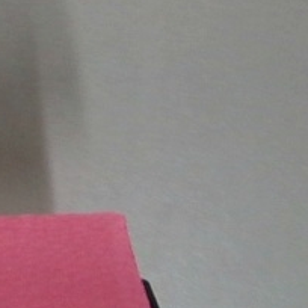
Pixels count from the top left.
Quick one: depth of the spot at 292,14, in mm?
Approx. 255 millimeters.

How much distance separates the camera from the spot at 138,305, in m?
Approx. 0.122 meters.

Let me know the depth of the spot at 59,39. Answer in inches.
Approx. 9.3 inches.

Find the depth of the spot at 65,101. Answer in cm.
Approx. 24.1 centimeters.

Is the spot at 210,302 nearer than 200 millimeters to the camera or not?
No.

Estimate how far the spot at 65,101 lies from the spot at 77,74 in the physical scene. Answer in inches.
Approx. 0.5 inches.

